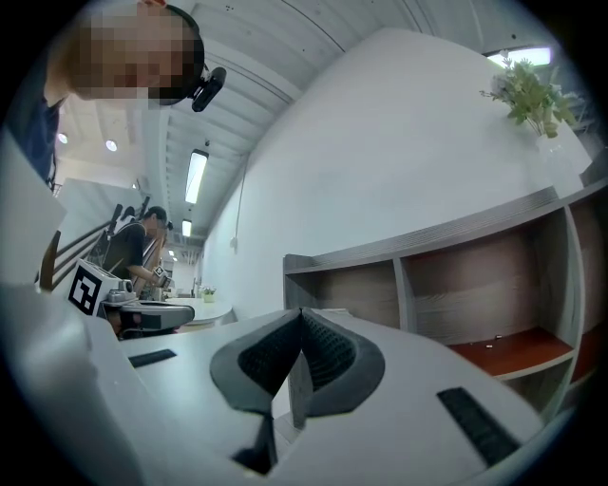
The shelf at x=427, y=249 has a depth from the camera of 0.176m.
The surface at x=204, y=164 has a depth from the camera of 1.380m.
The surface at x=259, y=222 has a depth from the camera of 0.959m.
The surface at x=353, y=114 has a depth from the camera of 0.480m.
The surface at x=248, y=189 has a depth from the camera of 1.328m.
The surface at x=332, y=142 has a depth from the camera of 0.552m.
